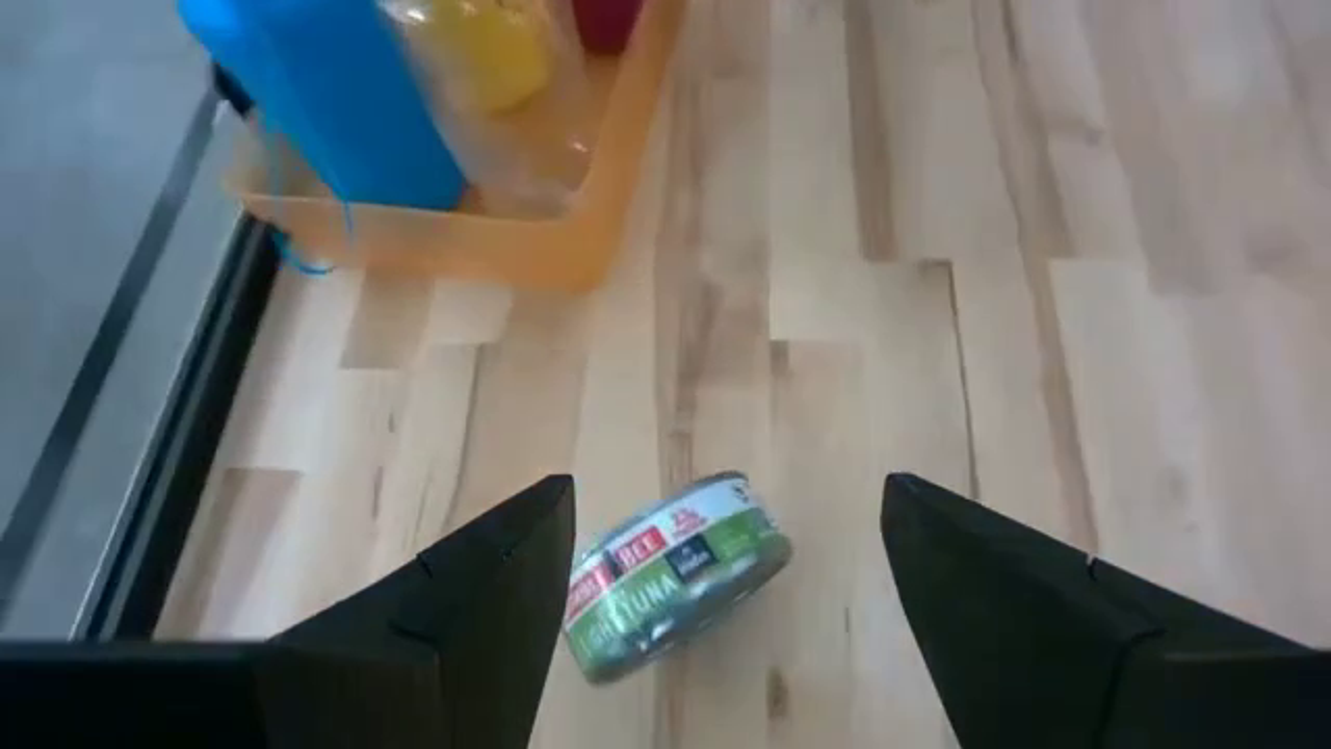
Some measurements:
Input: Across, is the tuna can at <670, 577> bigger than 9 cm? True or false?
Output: False.
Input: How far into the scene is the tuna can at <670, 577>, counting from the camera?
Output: 8.0 in, roughly.
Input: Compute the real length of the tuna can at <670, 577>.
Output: That's around 3.0 in.
